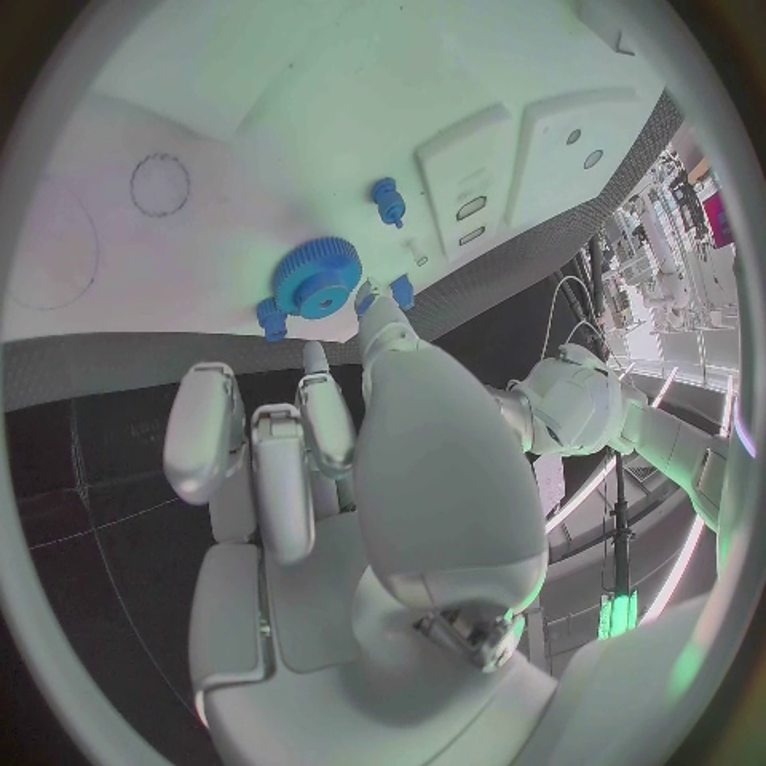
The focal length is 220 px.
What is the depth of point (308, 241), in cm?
11.0
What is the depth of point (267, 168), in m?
0.062
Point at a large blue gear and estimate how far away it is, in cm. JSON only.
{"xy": [315, 280], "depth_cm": 11.8}
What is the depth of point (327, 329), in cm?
24.6
